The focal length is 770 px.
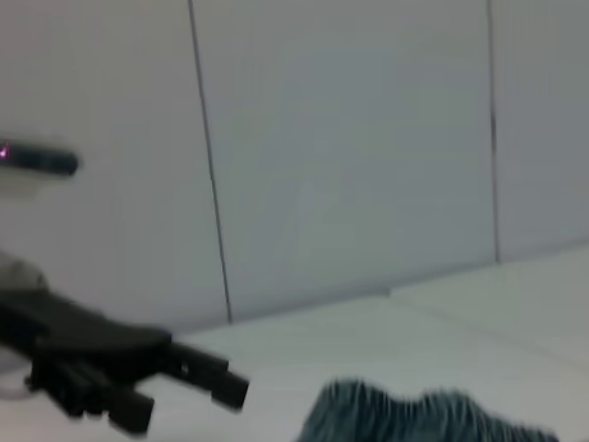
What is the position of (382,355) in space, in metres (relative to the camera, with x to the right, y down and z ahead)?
(0.084, 0.129, 0.733)

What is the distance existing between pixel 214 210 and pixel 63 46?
224 mm

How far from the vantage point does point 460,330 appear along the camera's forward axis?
2.585ft

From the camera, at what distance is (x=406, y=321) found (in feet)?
2.719

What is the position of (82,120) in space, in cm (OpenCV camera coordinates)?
(-21.1, -10.0, 78.7)

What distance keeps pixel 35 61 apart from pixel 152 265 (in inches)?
9.22

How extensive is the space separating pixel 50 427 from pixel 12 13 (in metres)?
0.383

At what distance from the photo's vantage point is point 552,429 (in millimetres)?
549

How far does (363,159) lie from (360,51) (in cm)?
12.3

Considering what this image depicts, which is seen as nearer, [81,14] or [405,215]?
[81,14]

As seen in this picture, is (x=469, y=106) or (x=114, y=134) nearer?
(x=114, y=134)

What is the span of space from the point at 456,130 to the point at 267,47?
26.9cm

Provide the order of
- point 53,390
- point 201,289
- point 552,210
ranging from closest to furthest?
point 53,390 < point 201,289 < point 552,210

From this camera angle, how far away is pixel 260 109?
33.74 inches

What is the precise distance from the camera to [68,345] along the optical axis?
44.1cm

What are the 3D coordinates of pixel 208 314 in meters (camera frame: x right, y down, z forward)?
(-0.096, 0.106, 0.873)

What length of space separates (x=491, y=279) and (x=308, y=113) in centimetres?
31.6

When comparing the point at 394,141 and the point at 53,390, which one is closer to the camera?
the point at 53,390

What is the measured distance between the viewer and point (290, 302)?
2.993 ft

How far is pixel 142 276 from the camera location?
83.6cm

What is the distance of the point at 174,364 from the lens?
47.6 cm

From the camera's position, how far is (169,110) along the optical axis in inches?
32.21

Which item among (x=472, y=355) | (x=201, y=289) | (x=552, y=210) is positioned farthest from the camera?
(x=552, y=210)
